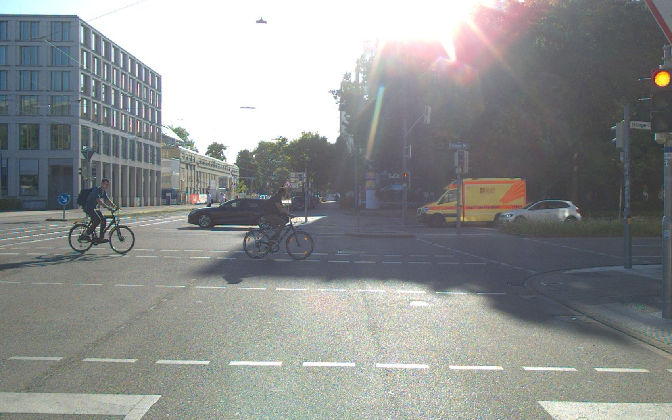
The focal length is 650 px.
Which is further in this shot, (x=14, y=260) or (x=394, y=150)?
(x=394, y=150)

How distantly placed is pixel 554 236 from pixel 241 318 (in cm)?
1809

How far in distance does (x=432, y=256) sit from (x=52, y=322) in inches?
449

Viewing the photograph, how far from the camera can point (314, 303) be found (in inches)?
387

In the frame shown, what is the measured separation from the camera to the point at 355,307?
9532 mm

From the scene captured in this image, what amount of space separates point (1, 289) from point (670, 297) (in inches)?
418

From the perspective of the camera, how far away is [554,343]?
7268 mm

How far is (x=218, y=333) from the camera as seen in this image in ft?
25.0

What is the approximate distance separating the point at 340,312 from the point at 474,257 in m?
9.31

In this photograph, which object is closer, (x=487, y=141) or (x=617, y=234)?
(x=617, y=234)

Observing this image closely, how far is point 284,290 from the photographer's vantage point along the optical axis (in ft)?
36.7

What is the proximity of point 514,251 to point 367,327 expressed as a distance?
39.1ft

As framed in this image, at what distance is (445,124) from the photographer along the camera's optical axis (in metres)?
43.3

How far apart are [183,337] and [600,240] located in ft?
60.2

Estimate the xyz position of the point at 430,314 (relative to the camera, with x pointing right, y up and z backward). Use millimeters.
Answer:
(1320, -1395, -9081)

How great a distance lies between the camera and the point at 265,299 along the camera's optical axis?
10149 mm

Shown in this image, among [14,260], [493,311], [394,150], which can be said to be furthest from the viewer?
[394,150]

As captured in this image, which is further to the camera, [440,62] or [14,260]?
[440,62]

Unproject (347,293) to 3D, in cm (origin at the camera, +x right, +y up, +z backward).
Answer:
(18, -133, -1082)

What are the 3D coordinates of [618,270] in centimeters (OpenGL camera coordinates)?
(601, -124, -1370)

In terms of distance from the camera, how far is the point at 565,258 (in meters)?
17.4

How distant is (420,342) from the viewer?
725 cm

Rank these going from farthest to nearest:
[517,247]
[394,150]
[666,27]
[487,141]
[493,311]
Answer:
[394,150] → [487,141] → [517,247] → [493,311] → [666,27]
